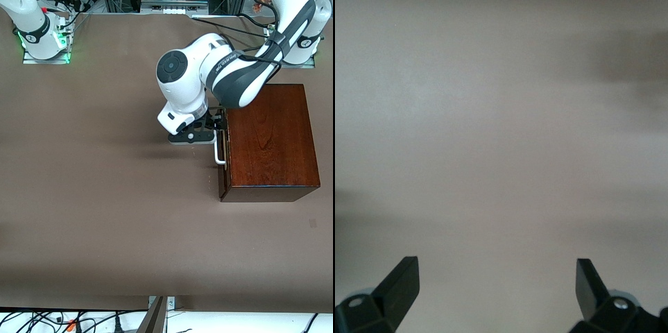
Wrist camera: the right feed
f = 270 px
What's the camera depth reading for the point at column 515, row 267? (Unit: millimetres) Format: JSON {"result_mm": 603}
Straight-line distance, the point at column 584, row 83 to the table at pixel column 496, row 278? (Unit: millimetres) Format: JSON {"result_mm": 466}
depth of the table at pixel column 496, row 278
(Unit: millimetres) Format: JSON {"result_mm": 612}
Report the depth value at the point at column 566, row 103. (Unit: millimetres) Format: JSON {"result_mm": 539}
